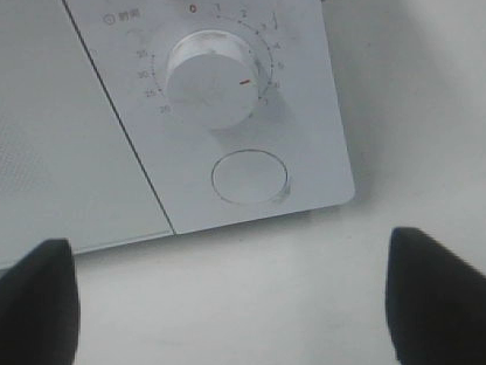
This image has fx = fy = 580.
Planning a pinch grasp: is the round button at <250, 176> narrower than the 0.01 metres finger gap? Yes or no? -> no
